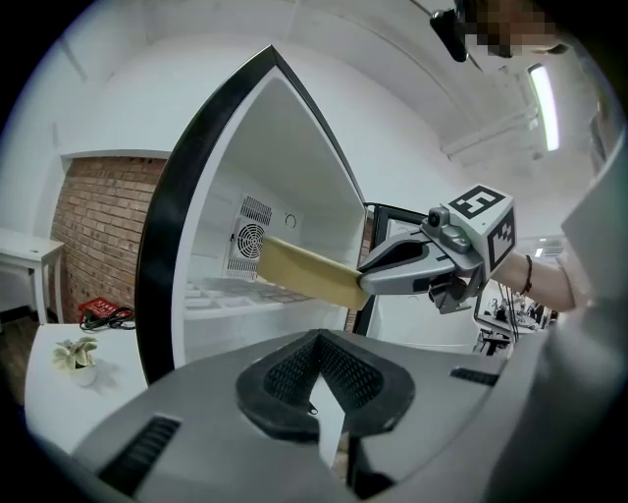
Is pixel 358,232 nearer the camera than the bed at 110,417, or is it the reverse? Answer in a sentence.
I can't answer that: there isn't a bed in the photo.
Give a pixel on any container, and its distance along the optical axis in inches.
304,273, 6.3 inches
